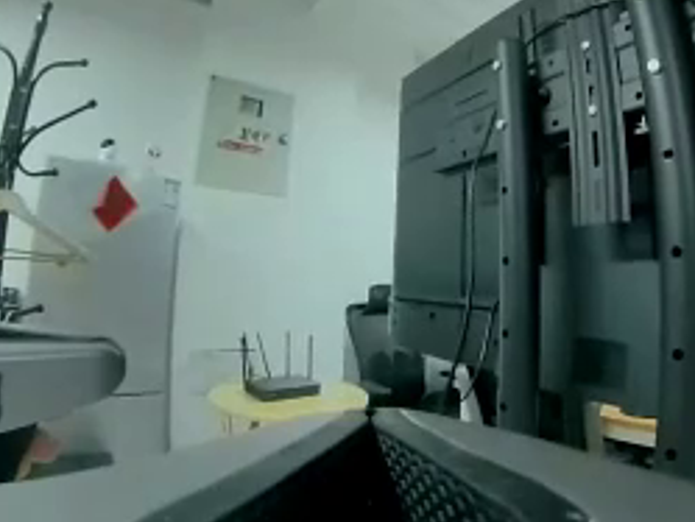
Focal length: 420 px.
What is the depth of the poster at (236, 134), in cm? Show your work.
True size ≈ 44.9 cm
Endpoints: (204, 130), (290, 142)
Size in pixels = √((290 - 204)² + (142 - 130)²) = 87 px
Distance from the camera = focal length · true size / size in pixels = 420 · 44.9 / 87 = 216.8 cm
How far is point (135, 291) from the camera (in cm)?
140.6
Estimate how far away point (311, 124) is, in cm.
231.5
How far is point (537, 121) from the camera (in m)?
0.532
